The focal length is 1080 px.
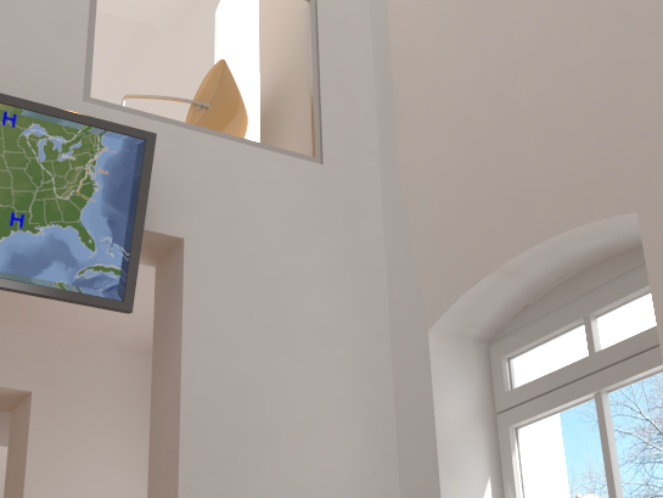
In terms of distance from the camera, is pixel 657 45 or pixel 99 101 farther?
pixel 99 101

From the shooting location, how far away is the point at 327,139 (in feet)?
18.7

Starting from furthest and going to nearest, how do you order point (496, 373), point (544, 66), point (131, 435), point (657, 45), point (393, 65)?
point (131, 435) → point (393, 65) → point (496, 373) → point (544, 66) → point (657, 45)

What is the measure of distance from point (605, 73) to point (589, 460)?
3.36 metres

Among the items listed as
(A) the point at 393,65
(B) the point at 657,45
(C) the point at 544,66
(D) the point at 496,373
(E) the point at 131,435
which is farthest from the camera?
(E) the point at 131,435

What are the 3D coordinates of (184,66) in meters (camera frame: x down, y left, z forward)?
(-0.92, 0.74, 5.42)

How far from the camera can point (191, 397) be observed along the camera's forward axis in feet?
15.3

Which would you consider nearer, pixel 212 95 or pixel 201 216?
pixel 201 216

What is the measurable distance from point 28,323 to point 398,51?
2.93 metres

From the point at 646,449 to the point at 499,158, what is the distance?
2634 mm

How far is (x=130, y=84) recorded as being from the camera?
5.20 m

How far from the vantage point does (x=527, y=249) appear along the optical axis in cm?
462

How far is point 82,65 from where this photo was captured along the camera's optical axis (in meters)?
5.07

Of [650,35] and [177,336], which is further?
[177,336]

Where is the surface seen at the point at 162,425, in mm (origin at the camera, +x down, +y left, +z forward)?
(788, 754, 4751)

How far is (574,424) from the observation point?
723 centimetres

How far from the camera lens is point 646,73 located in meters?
4.23

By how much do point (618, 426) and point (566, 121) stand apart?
9.70 ft

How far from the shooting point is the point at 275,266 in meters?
5.19

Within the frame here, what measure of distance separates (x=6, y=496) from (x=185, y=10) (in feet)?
11.3

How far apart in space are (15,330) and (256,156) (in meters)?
2.50

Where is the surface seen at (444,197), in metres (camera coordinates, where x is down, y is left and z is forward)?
(-0.24, -0.53, 5.22)

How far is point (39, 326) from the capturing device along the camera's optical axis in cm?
690
